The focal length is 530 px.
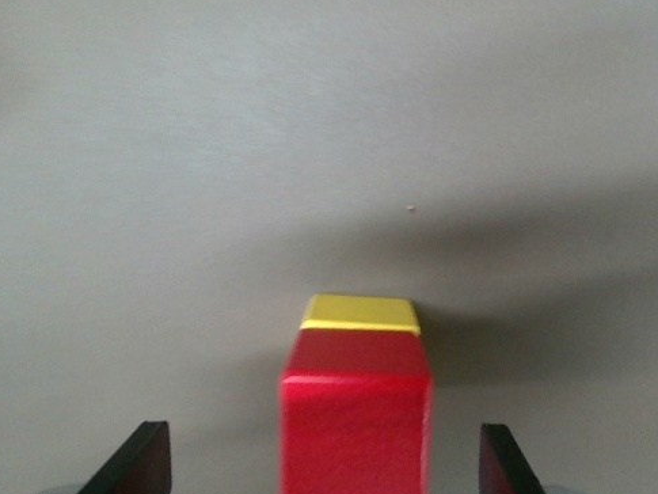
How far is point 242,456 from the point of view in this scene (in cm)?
28.2

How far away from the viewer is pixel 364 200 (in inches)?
10.08

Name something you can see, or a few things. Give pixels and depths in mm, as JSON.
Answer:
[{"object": "yellow block", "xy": [360, 314], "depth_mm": 236}, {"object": "red block", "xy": [357, 434], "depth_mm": 180}]

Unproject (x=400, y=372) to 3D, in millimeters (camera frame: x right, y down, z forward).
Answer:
(25, 43, 180)

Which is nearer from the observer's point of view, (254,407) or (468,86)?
(468,86)

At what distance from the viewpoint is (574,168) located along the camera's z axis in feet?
0.81

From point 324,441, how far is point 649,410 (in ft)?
0.62

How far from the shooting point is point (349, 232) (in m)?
0.26

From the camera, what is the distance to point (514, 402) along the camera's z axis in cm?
26.8

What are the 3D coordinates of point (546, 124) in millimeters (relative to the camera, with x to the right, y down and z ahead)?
(104, -59, 245)

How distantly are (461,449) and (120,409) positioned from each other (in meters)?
0.18

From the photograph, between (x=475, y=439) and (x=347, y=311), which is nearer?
(x=347, y=311)

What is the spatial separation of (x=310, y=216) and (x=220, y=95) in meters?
0.07

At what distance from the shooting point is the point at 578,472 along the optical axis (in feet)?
0.89

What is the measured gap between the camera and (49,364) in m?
0.28

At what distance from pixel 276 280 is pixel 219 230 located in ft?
0.12

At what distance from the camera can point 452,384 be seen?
0.879 ft

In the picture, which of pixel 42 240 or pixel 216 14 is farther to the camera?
pixel 42 240
